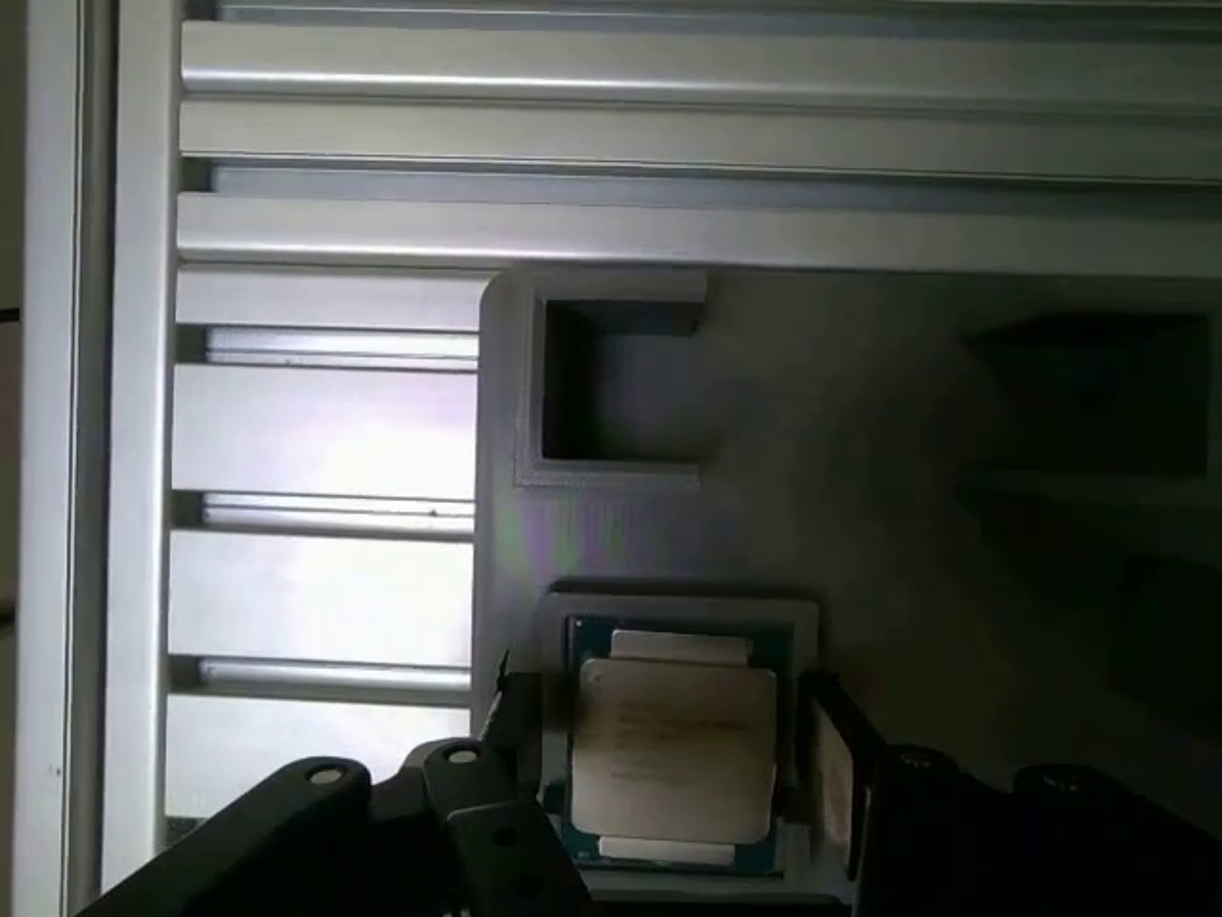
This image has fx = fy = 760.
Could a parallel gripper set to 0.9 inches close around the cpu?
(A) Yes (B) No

B

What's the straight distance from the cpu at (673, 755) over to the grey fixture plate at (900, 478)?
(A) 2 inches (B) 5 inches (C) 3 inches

C

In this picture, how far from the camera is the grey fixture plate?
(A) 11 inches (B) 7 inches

B

